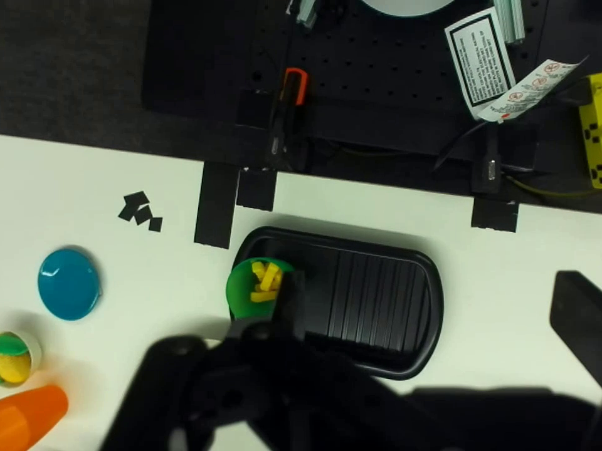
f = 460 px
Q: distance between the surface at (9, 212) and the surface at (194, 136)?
34.1 inches

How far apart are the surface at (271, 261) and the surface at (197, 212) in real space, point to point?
6.0 inches

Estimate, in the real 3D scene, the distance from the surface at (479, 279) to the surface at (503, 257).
1.4 inches

